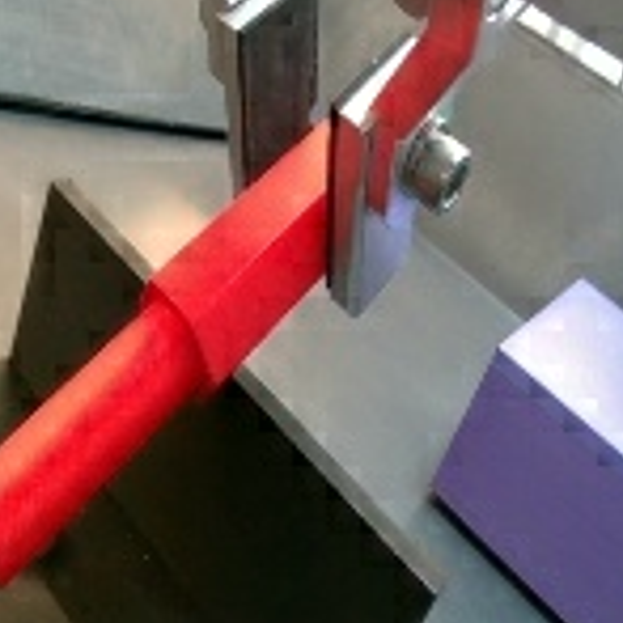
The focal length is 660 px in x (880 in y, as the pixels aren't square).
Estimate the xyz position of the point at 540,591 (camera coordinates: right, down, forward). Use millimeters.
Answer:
(82, 75, 235)

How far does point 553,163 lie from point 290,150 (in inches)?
16.38

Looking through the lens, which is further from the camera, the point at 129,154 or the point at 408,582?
the point at 129,154

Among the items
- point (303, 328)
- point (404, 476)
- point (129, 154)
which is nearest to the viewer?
point (404, 476)

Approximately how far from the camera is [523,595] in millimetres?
240

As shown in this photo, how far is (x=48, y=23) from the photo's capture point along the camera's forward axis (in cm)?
34.4

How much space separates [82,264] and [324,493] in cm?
7.5

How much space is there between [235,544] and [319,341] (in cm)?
17.0

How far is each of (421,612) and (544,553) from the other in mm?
127

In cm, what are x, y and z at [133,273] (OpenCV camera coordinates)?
(-4.2, -0.7, 15.4)

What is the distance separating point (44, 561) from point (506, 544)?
0.164 m

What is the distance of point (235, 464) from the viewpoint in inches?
5.59

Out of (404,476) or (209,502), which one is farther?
(404,476)

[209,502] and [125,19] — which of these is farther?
[125,19]

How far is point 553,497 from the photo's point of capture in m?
0.230

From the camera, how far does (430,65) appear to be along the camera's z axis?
0.109 metres

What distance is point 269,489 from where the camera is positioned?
138mm

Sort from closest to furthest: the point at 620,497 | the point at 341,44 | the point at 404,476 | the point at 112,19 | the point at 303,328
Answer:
the point at 620,497, the point at 404,476, the point at 303,328, the point at 112,19, the point at 341,44

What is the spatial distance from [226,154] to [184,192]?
94mm

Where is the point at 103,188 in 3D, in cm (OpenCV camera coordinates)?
(-9.9, -4.4, 31.4)

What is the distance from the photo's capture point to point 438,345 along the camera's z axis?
0.387 metres

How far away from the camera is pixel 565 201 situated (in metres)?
0.514

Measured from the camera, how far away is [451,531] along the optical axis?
9.68 inches
